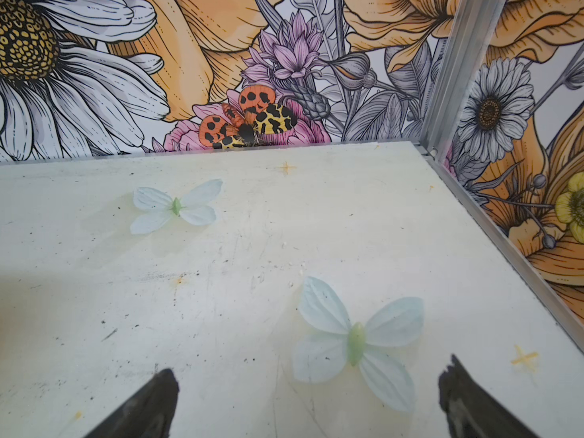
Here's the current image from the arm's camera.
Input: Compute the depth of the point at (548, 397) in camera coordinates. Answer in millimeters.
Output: 164
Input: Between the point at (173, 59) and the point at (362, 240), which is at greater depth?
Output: point at (173, 59)
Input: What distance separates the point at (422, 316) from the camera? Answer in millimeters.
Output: 209
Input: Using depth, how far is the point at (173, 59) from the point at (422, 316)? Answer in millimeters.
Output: 405
